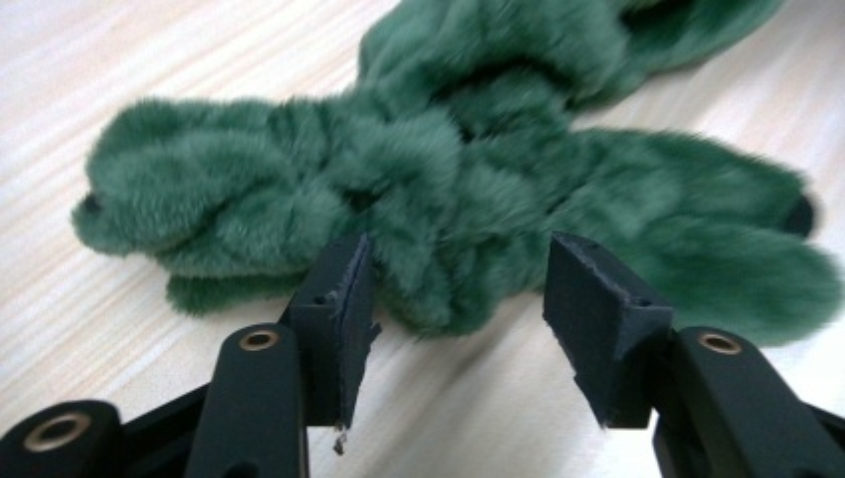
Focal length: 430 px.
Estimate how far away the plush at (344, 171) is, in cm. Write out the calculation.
Actual span: about 19.1 cm
Edges: (86, 171), (792, 171)
Span in pixels = 792 - 86 = 706 px
Distance = focal length * actual span / span in pixels = 430 * 19.1 / 706 = 11.6 cm
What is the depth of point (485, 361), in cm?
12.9
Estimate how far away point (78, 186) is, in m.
0.167
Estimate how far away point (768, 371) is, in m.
0.059
